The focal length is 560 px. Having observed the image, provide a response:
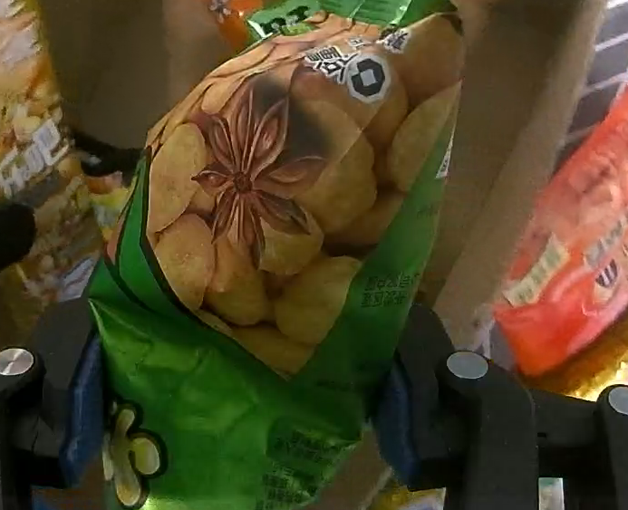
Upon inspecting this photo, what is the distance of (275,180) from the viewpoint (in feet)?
0.243

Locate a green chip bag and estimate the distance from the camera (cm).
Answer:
(288, 220), 7.4 cm

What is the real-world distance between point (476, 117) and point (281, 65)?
0.662ft

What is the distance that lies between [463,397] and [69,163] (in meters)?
0.140

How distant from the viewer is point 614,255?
8.59 inches

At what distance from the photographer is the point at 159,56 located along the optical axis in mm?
284

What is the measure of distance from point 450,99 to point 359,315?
0.108ft

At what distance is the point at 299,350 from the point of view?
83mm

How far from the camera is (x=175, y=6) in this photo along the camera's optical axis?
282mm

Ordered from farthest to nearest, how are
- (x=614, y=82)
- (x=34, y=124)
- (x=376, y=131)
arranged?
(x=614, y=82)
(x=34, y=124)
(x=376, y=131)

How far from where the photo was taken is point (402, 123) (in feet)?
0.235

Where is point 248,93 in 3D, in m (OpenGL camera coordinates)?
(-0.009, 0.022, -0.075)

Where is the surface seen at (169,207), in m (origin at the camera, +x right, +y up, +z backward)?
(-0.021, 0.007, -0.081)

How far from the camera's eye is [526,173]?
0.184 m

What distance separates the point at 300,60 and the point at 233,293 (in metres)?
0.034

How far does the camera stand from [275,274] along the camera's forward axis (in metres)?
0.077

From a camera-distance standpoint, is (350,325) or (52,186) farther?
(52,186)

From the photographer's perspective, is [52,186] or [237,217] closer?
[237,217]
